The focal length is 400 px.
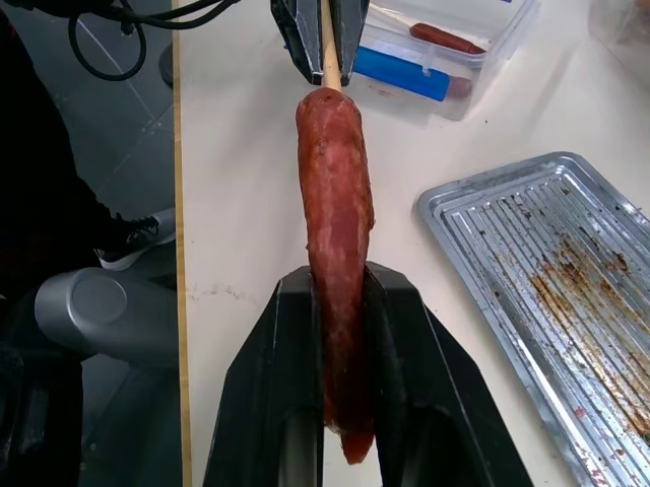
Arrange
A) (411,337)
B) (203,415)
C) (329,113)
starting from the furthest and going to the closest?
(203,415) > (329,113) > (411,337)

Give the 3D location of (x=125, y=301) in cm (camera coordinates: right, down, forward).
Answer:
(-21.0, 6.3, 43.3)

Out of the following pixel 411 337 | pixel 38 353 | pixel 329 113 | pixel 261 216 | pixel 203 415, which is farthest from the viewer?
pixel 38 353

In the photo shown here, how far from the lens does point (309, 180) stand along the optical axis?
0.093m

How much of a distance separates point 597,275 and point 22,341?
0.467m

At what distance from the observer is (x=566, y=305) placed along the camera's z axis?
246 millimetres

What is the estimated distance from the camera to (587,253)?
0.875 ft

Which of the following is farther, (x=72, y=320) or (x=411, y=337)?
(x=72, y=320)

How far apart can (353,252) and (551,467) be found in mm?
197

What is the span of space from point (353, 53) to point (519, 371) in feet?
0.610

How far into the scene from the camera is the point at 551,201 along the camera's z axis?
29.0 centimetres

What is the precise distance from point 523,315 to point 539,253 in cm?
4.9

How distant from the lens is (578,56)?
37.1 cm

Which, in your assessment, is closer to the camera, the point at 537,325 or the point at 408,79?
the point at 537,325

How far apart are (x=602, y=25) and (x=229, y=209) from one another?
40.3cm

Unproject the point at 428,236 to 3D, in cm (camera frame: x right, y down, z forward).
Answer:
(7.6, -0.5, 28.0)

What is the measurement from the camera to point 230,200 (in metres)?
0.288

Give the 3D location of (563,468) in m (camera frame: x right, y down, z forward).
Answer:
(0.125, 0.115, 0.202)

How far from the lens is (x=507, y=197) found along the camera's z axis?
0.957ft

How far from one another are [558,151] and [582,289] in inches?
4.94

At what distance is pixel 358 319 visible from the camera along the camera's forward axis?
0.082 metres

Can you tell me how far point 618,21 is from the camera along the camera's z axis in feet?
1.267

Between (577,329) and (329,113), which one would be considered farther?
(577,329)
